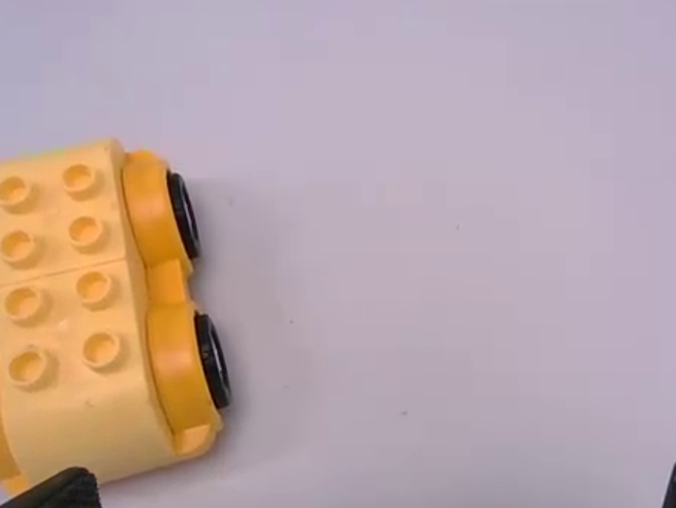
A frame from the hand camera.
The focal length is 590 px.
What is the depth value of the spot at pixel (219, 218)?
20.1 centimeters
Is the spot at pixel (2, 51) more in the foreground than the spot at pixel (584, 505)? Answer yes or no.
no
Could you work out the distance between the spot at pixel (356, 286) and the spot at pixel (219, 218)?
5.2 centimeters
